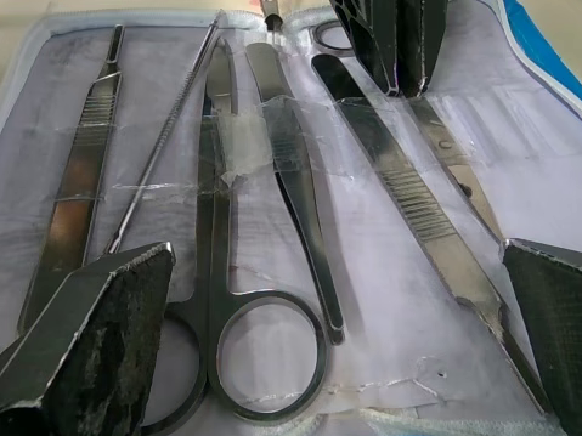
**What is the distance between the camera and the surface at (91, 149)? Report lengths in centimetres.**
Its depth is about 12.7cm.

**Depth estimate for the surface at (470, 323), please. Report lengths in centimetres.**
Maybe 9.1cm.

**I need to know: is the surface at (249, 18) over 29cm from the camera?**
nope

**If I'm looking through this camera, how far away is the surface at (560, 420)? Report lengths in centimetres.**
Close to 7.6cm.

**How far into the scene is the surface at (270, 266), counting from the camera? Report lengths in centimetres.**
10.1cm.

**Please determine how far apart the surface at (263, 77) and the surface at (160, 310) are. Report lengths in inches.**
That's roughly 3.2in.

